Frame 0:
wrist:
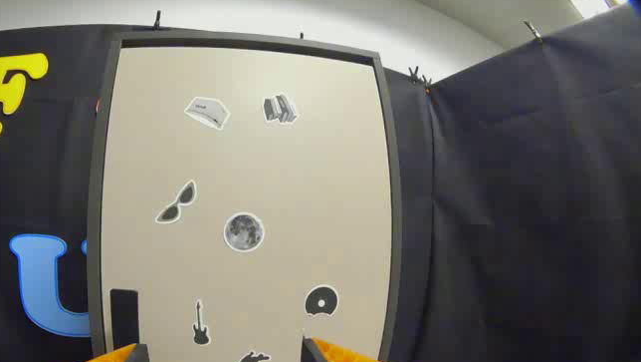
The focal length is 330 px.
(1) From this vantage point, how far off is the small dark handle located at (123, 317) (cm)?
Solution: 28.0 cm
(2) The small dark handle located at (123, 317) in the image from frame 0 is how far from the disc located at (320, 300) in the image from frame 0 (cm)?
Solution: 23.0 cm
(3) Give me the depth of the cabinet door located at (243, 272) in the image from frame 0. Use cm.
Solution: 33.9 cm
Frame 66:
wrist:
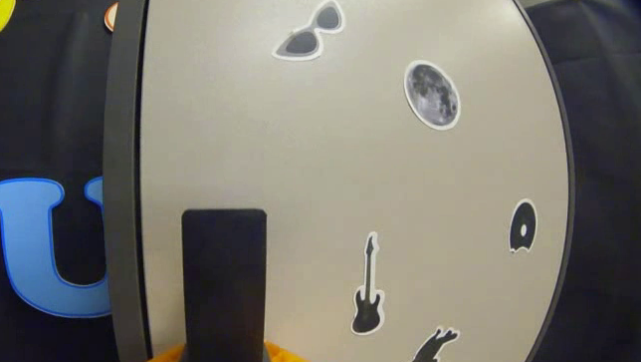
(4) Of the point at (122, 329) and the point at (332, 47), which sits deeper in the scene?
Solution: The point at (332, 47)
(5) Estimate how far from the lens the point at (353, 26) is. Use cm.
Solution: 17.0 cm
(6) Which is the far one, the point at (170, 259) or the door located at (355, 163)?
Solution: The door located at (355, 163)
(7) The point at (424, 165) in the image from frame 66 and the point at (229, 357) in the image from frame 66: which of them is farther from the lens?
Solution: The point at (424, 165) in the image from frame 66
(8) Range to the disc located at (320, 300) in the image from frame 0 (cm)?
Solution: 36.4 cm
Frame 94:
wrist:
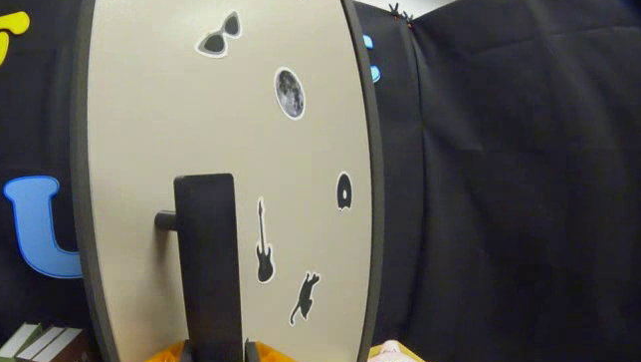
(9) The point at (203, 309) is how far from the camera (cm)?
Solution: 10.4 cm
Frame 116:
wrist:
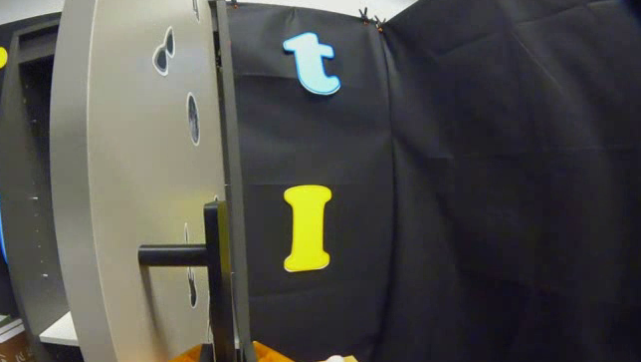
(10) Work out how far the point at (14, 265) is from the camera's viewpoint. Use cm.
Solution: 29.2 cm
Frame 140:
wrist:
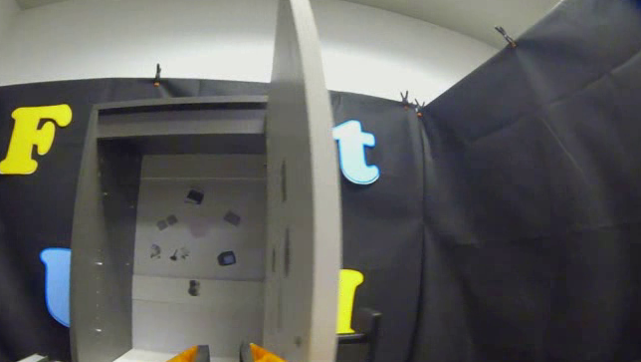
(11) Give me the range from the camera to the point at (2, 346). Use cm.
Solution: 44.2 cm
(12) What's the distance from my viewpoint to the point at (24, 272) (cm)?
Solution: 53.7 cm
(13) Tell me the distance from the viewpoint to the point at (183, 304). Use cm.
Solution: 52.2 cm
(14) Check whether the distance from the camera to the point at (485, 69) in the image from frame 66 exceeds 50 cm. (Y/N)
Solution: N
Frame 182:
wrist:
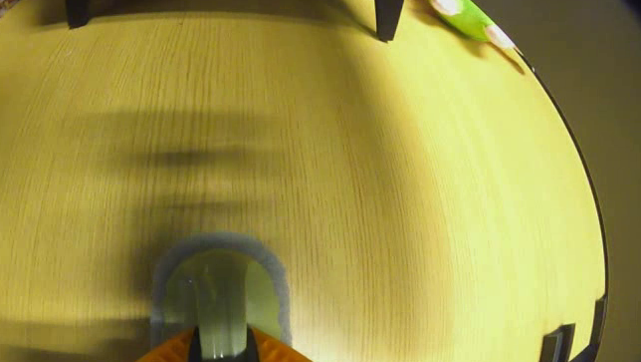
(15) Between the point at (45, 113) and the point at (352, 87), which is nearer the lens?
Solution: The point at (45, 113)
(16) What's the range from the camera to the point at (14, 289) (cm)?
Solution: 11.0 cm
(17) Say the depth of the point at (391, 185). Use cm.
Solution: 20.9 cm
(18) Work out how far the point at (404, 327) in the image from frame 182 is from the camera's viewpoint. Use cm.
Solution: 17.4 cm
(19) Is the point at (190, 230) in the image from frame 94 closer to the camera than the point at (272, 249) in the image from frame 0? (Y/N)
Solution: Y
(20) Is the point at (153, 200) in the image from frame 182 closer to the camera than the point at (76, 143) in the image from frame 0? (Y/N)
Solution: Y
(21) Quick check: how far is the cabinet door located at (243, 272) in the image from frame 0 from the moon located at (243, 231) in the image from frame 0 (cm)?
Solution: 5.3 cm
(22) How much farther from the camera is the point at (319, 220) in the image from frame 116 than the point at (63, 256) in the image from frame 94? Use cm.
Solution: 42.5 cm
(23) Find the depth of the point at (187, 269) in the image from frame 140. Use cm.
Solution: 54.4 cm
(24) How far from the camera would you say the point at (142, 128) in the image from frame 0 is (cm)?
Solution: 33.2 cm
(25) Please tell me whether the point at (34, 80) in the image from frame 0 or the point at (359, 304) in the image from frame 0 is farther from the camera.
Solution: The point at (34, 80) in the image from frame 0
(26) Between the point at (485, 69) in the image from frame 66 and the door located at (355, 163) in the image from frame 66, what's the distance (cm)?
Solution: 14.6 cm
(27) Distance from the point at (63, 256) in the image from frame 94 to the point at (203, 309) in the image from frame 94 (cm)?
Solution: 59.2 cm
